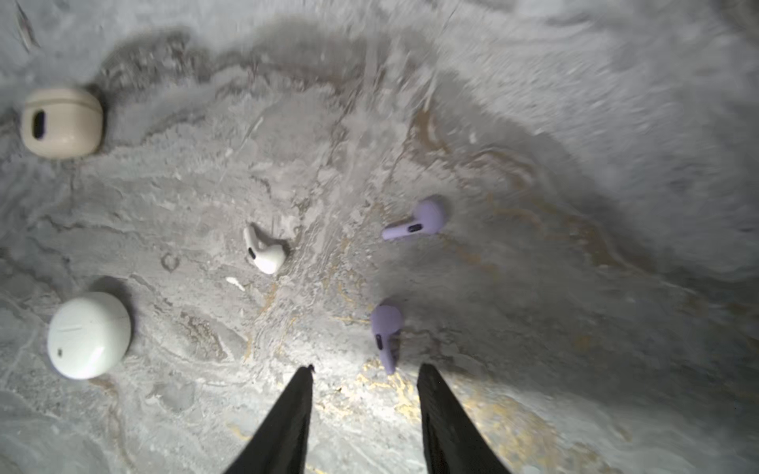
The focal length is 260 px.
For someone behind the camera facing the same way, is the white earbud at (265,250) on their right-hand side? no
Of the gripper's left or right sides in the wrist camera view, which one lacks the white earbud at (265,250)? right
